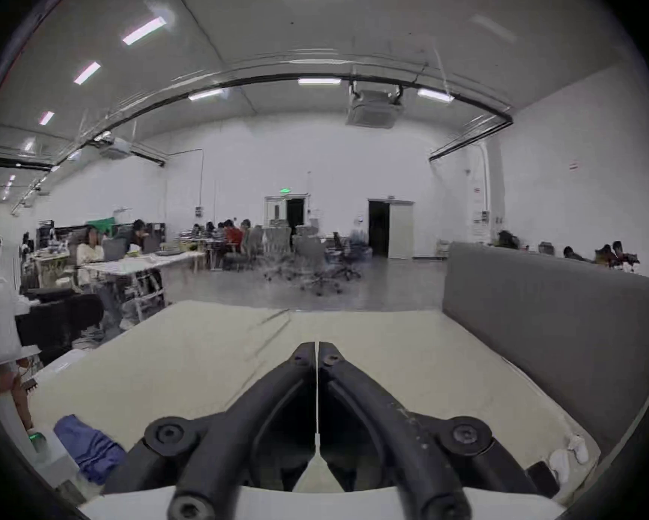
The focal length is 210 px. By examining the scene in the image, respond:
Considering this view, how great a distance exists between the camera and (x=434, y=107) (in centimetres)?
500.1

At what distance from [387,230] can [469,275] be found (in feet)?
20.243

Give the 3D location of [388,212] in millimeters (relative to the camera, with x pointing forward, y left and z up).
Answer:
(6907, -2194, 1604)

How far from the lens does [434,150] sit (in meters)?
6.389

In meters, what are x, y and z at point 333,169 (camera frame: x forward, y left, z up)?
(6.648, -0.293, 2.990)

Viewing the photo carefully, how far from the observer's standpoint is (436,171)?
6546mm

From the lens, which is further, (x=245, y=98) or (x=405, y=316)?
(x=245, y=98)

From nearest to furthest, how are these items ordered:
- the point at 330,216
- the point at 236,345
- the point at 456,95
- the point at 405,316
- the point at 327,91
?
the point at 236,345 < the point at 405,316 < the point at 456,95 < the point at 327,91 < the point at 330,216

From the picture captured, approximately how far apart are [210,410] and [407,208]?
24.424ft

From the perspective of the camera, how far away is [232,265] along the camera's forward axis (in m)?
4.931

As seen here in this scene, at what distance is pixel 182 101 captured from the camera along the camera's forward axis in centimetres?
441.9

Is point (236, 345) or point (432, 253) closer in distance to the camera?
point (236, 345)

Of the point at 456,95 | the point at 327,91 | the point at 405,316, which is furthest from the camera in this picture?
the point at 327,91

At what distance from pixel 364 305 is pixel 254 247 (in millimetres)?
3506

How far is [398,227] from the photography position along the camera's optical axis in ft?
22.864

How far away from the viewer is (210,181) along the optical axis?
261.89 inches

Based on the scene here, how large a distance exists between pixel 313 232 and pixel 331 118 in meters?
5.541

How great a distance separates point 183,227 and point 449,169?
402.71 inches

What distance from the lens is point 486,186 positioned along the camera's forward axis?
5.560 metres

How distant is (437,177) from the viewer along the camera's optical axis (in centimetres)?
658.0

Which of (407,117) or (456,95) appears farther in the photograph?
(407,117)

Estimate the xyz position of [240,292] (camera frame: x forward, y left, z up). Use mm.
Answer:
(3354, 1390, -551)

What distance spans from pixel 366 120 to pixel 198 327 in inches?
173.36
